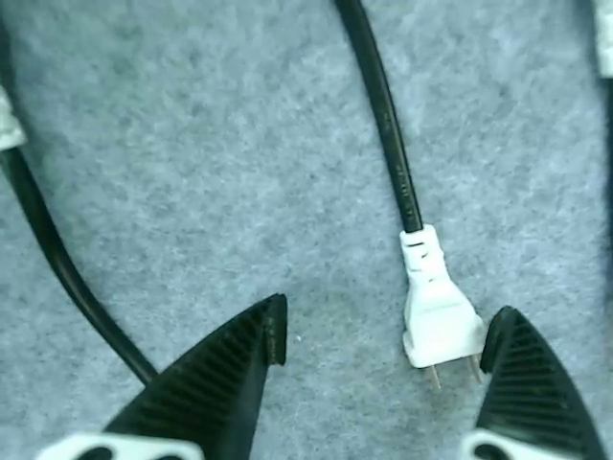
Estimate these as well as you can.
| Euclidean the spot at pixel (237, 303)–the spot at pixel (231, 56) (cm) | 7.1 |
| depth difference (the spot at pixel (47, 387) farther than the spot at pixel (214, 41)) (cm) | 4.3 |
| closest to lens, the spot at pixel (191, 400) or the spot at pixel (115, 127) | spot at pixel (191, 400) |
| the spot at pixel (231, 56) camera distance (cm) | 10.7 |
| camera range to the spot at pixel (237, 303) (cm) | 13.4 |
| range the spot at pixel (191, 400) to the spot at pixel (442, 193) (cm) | 8.1 |
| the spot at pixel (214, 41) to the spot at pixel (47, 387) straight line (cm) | 12.8 |
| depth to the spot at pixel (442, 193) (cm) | 11.9 |
